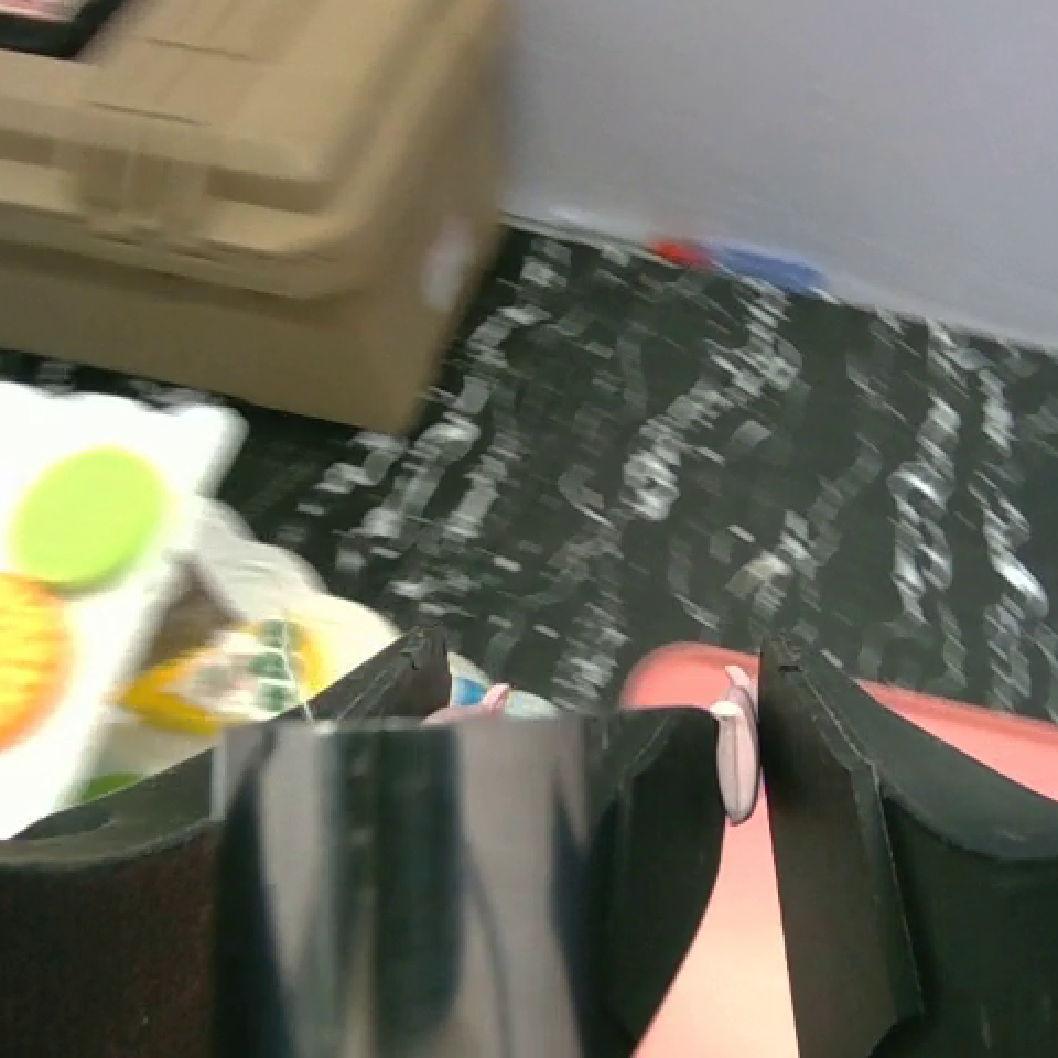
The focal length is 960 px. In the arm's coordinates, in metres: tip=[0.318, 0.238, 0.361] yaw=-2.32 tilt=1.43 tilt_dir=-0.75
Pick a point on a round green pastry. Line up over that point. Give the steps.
Round green pastry: at (84, 527)
Where the gripper would land: (655, 966)
Gap right in the picture ≈ -0.144 m
Gap up in the picture ≈ 0.074 m
Picture right, in the arm's axes = (cos(yaw), sin(yaw)) = (cos(-2.32), sin(-2.32)) = (-0.681, -0.732)
Picture up, in the arm's axes = (-sin(yaw), cos(yaw)) = (0.732, -0.681)
Move = gap right · picture right + gap up · picture up = -0.144 · (-0.681, -0.732) + 0.074 · (0.732, -0.681) = (0.152, 0.055) m
Target = tip + move = (0.318, 0.238) + (0.152, 0.055) = (0.470, 0.293) m
Length of the move = √(0.152² + 0.055²) = 0.162 m
Lined up already (within 0.02 m)? 0.162 ≥ 0.02, so no
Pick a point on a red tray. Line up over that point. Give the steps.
Red tray: at (726, 1015)
Where the gripper would land: (655, 966)
Gap right in the picture ≈ 0.032 m
Gap up in the picture ≈ -0.021 m
Picture right, in the arm's axes = (cos(yaw), sin(yaw)) = (cos(-2.32), sin(-2.32)) = (-0.681, -0.732)
Picture up, in the arm's axes = (-sin(yaw), cos(yaw)) = (0.732, -0.681)
Move = gap right · picture right + gap up · picture up = 0.032 · (-0.681, -0.732) + (-0.021) · (0.732, -0.681) = (-0.037, -0.009) m
Target = tip + move = (0.318, 0.238) + (-0.037, -0.009) = (0.281, 0.229) m
Length of the move = √((-0.037)² + (-0.009)²) = 0.038 m
Lined up already (within 0.02 m)? 0.038 ≥ 0.02, so no
